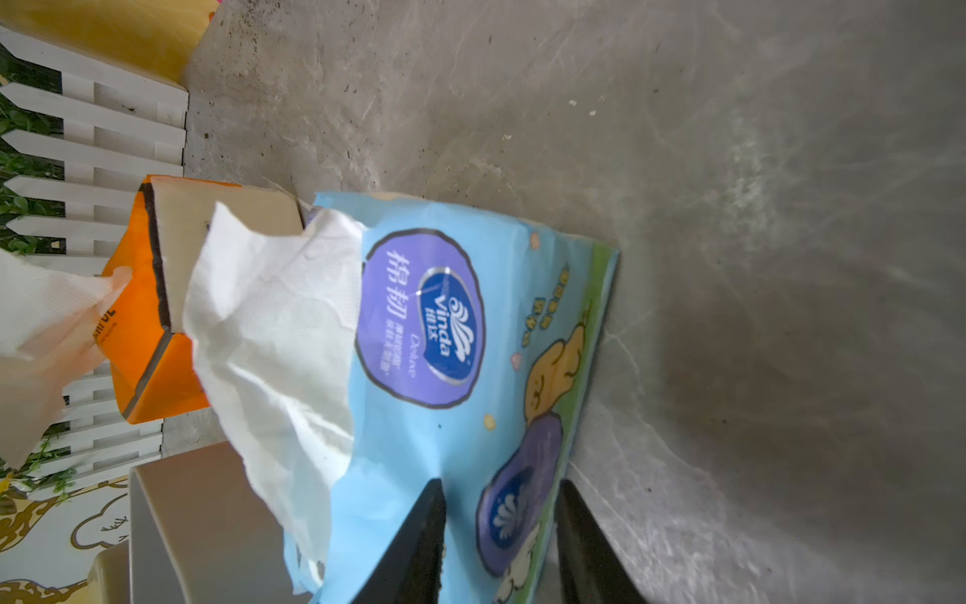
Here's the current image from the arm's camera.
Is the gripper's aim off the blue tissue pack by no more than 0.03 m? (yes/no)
no
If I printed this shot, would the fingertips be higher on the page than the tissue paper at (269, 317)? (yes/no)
no
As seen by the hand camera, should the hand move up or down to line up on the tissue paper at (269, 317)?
up
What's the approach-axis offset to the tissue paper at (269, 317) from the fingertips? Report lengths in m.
0.042 m
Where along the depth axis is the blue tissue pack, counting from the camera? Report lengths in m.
0.085 m
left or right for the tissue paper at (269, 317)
left
